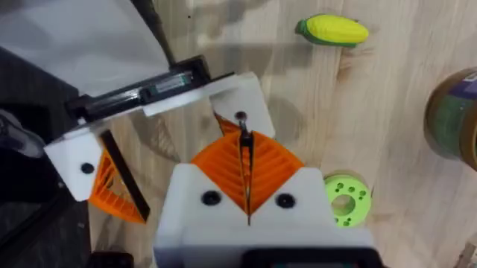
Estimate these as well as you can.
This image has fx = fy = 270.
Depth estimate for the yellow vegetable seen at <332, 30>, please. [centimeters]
Its depth is about 33.6 centimeters.

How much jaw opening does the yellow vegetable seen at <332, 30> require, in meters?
I'd estimate 0.035 meters.

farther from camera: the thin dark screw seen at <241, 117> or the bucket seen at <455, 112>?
The bucket is further.

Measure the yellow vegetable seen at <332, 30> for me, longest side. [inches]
I'd say 3.5 inches.

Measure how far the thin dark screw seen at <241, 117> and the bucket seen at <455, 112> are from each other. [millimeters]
~296 millimeters

